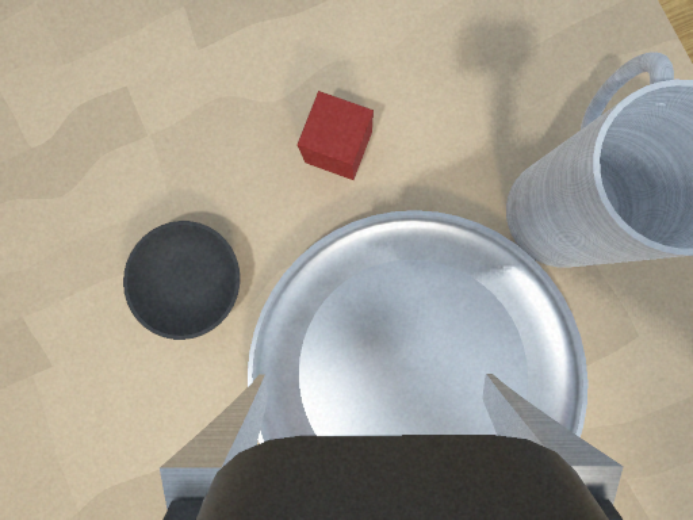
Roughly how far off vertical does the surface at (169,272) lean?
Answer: 88°
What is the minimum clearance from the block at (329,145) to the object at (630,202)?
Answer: 11.4cm
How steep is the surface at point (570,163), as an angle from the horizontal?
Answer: 90°
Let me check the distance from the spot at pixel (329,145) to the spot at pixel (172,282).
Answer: 15.8cm
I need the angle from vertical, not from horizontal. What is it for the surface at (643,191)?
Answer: 0°
